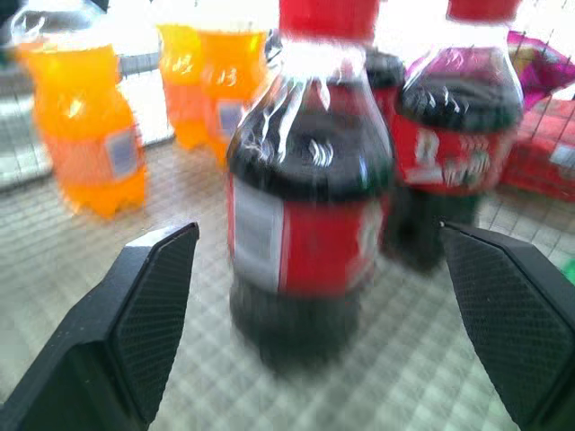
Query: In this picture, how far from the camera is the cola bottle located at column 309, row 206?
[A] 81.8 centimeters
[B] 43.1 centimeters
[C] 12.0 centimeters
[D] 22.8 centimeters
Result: C
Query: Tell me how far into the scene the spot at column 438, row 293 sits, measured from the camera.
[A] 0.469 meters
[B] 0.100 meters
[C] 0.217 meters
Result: C
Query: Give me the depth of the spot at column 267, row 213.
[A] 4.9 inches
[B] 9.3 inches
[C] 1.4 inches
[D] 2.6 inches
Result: A
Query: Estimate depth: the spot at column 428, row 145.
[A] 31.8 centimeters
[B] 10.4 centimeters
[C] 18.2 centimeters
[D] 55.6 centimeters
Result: C
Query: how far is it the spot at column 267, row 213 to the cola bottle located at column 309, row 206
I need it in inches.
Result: 0.6 inches.
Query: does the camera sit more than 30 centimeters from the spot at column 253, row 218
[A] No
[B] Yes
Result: A
